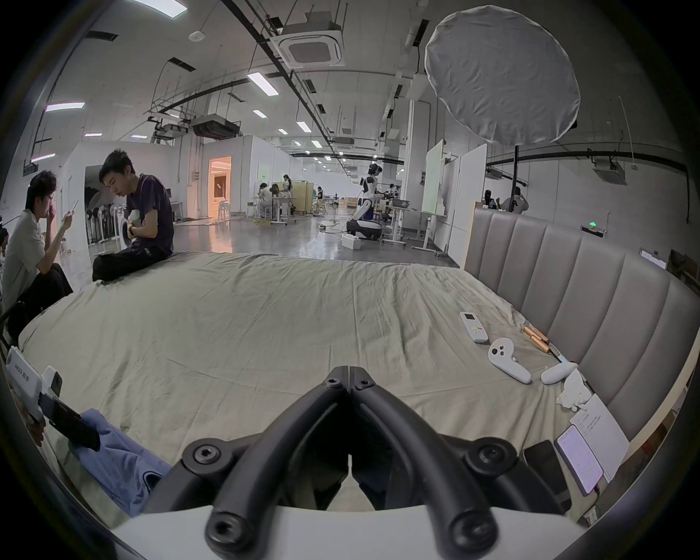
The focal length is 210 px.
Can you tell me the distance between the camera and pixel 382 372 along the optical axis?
36.7cm

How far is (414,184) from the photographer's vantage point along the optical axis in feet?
16.745

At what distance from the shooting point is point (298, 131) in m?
6.109

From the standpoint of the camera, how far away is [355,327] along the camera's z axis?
50.3 cm

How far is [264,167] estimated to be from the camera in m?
6.193

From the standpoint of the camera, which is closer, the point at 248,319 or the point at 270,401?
the point at 270,401

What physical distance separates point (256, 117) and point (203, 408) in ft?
27.616

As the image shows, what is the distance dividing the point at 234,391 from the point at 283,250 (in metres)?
3.016

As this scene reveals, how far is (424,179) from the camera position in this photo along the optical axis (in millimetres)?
5051

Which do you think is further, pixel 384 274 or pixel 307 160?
pixel 307 160

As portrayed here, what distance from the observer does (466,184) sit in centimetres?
254.2

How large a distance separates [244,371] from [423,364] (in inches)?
13.83

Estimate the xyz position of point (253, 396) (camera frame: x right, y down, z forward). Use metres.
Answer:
(-0.158, 0.190, 0.281)

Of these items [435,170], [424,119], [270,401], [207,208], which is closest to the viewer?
[270,401]

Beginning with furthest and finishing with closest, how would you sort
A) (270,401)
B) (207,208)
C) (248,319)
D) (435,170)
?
1. (207,208)
2. (435,170)
3. (248,319)
4. (270,401)

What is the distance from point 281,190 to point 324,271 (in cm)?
618.4

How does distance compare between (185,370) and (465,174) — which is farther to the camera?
(465,174)

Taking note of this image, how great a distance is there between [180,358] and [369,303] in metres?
0.520

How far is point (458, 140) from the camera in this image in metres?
4.916

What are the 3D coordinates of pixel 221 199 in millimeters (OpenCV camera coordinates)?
(-4537, -2849, 6068)

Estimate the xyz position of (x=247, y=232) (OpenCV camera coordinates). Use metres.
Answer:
(-2.352, -1.106, 4.272)

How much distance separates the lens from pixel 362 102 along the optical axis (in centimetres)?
524.9

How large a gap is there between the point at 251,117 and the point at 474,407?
8553mm
